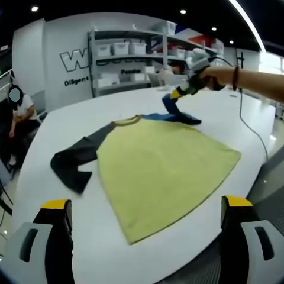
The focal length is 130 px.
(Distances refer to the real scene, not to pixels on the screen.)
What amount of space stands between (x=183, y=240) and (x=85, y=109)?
0.84m

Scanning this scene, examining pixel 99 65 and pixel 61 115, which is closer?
pixel 61 115

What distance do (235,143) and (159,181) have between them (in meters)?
0.31

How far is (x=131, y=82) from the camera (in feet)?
7.32

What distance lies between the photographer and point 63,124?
0.57 meters

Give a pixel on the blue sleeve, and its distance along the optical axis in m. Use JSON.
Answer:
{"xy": [182, 115], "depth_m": 0.477}

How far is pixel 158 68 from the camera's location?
2900 mm

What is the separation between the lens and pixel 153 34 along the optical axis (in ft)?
6.48

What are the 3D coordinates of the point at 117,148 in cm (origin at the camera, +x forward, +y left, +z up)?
(36.5, 7.2, -1.8)

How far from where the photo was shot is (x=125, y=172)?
0.932ft

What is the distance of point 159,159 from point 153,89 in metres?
1.02

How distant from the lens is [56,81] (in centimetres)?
188.2

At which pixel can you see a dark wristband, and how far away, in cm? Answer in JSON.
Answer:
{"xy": [236, 77], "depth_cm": 23.0}

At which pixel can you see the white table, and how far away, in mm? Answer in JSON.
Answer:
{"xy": [90, 112], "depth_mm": 676}

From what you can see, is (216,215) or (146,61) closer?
(216,215)

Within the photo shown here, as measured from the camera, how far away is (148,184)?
0.822ft

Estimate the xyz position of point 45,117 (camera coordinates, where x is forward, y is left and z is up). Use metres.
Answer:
(1.494, 1.504, 0.384)

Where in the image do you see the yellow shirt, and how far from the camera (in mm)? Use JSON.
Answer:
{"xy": [161, 166], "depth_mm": 293}

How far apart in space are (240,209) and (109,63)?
2970mm

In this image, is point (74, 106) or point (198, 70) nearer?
point (198, 70)

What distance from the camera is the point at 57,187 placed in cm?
24.1
